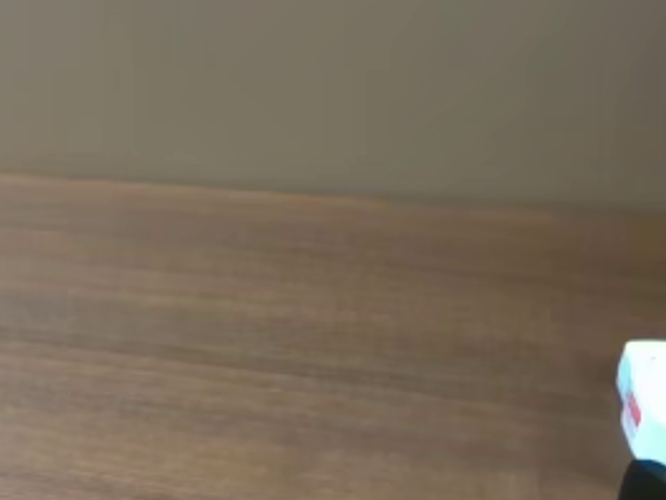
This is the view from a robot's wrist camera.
(1) Would you say the spot at pixel (327, 38) or the spot at pixel (139, 498) is farther from the camera?
A) the spot at pixel (327, 38) B) the spot at pixel (139, 498)
Solution: A
(2) Measure how far the spot at pixel (634, 232) and the spot at pixel (51, 365) are from each other.
A) 404 mm B) 1136 mm C) 677 mm D) 241 mm
Solution: A
(3) Which object, the spot at pixel (129, 84) or the spot at pixel (614, 373), has more distance to the camera?
A) the spot at pixel (129, 84) B) the spot at pixel (614, 373)
Solution: A
(4) Is it the case that the spot at pixel (380, 99) lies farther from the camera than the spot at pixel (51, 365)?
A) Yes B) No
Solution: A
